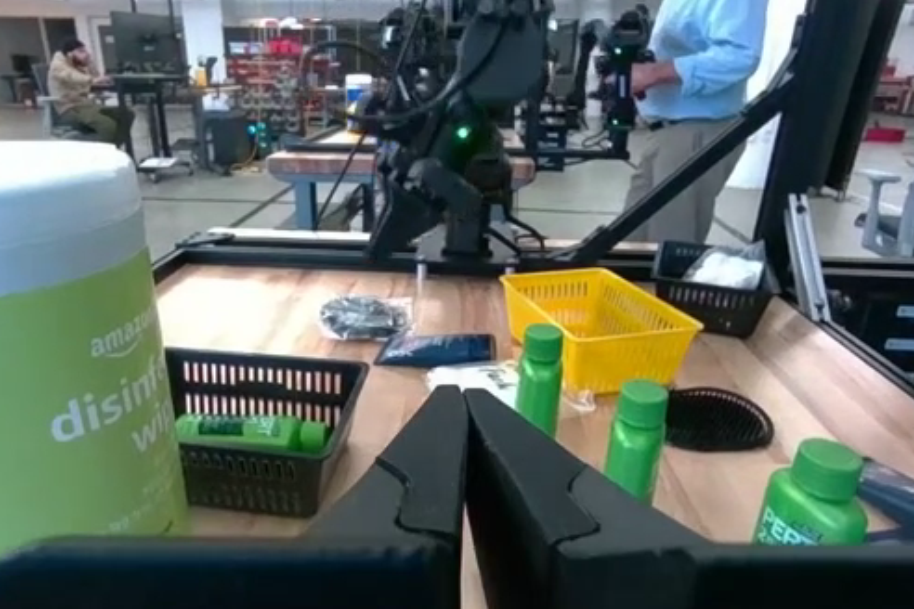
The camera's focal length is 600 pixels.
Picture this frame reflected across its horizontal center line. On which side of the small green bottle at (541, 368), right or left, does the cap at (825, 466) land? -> right
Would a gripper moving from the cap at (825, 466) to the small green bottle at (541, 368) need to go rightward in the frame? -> no
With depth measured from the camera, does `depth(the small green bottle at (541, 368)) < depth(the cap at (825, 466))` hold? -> no
